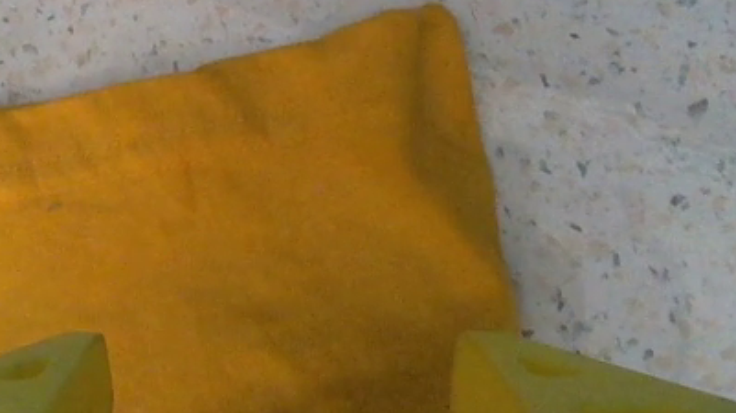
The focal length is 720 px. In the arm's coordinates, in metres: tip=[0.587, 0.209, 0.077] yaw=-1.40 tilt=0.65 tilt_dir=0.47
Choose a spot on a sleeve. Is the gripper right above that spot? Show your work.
Sleeve: at (177, 241)
Where the gripper would land: (340, 311)
Gap right in the image ~ -0.035 m
Gap up in the image ~ 0.014 m
Image right, in the arm's axes = (cos(yaw), sin(yaw)) = (cos(-1.40), sin(-1.40)) = (0.170, -0.985)
Image up, in the arm's axes = (-sin(yaw), cos(yaw)) = (0.985, 0.170)
Move = gap right * image right + gap up * image up = -0.035 * (0.170, -0.985) + 0.014 * (0.985, 0.170) = (0.008, 0.037) m
Goal = tip + move = (0.587, 0.209) + (0.008, 0.037) = (0.595, 0.246) m
Distance to move = sqrt(0.008**2 + 0.037**2) = 0.038 m
Lined up (within 0.02 m)? 0.038 >= 0.02, so no
